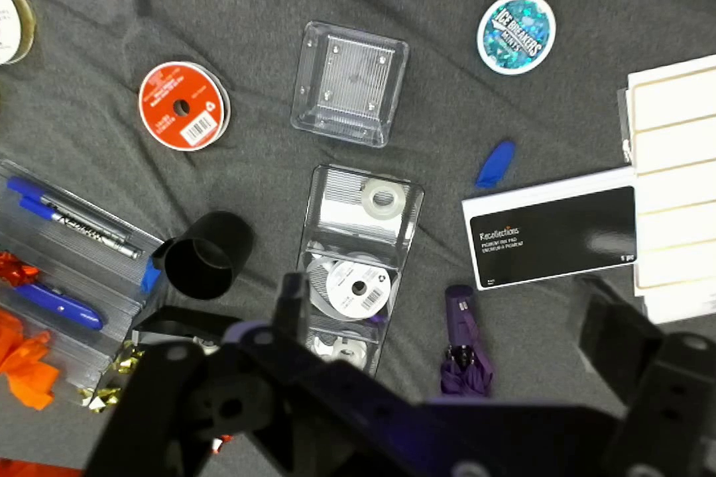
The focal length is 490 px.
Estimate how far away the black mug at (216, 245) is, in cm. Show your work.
Physical size: about 11.7 cm
Edges: (174, 287), (243, 220)
Apparent size = sqrt((243 - 174)^2 + (287 - 220)^2) = 96 px
Distance from the camera = focal length * physical size / apparent size = 490 * 11.7 / 96 = 59.7 cm
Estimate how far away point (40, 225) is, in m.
0.658
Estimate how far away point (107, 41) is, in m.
0.558
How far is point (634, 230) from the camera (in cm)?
59.7
